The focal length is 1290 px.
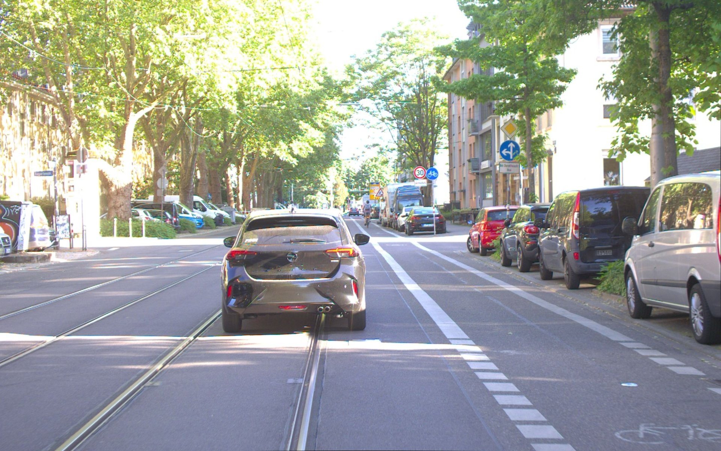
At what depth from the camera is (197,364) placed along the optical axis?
12.2 metres

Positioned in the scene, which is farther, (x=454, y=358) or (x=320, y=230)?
(x=320, y=230)

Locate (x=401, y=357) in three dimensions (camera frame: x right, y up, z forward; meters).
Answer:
(0.43, -1.34, 12.71)

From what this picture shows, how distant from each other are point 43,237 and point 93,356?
29.3m

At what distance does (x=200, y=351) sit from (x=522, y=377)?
3672mm

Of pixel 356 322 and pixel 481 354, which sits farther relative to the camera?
pixel 356 322

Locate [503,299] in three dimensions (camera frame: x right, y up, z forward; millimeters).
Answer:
(2316, -1244, 20495)

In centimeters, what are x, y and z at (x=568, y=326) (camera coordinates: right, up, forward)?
(265, -131, 1619)

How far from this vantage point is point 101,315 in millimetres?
18094

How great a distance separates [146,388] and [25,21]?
55.9 m

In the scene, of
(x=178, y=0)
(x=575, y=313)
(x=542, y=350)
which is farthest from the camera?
(x=178, y=0)

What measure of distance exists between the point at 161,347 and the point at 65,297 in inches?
341

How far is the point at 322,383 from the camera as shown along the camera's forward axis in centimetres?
1082

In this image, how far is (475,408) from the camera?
9.63m

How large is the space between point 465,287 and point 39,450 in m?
16.2

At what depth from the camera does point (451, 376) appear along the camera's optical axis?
37.4ft

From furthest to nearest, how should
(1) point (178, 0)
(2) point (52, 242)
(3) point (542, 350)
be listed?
(1) point (178, 0), (2) point (52, 242), (3) point (542, 350)

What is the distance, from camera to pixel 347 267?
14453 millimetres

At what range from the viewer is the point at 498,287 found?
23587mm

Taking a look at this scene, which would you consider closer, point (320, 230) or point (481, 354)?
point (481, 354)

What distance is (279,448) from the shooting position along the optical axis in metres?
8.07

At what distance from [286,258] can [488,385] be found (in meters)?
4.03

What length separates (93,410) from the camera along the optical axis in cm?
950
